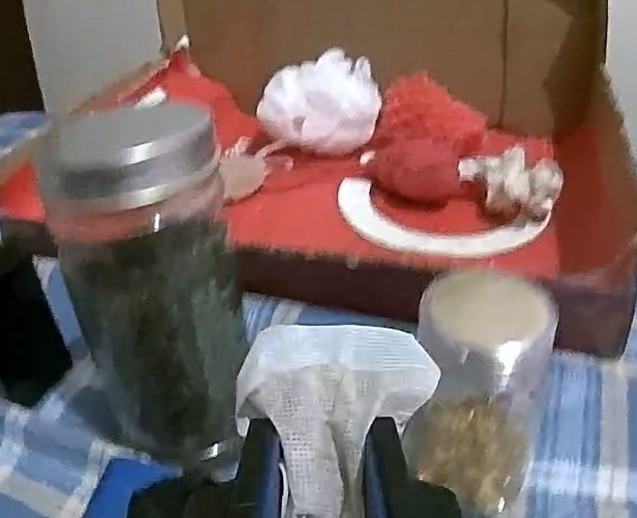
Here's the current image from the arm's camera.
Q1. How far would I have to move to get from point (272, 95) to point (389, 309) in a straight line? I need it in mm.
A1. approximately 211 millimetres

Q2. How far would I have to move to get from point (67, 73) to point (212, 237) in a straight line? I need it in mm.
A2. approximately 1696 millimetres

Q3. How far would I have to move to get from point (361, 344) to point (335, 376) in a straight line? I need it in mm.
A3. approximately 13 millimetres

Q4. Find the distance between point (67, 73) and the camera. I need it in mm.
A4. approximately 1613 millimetres

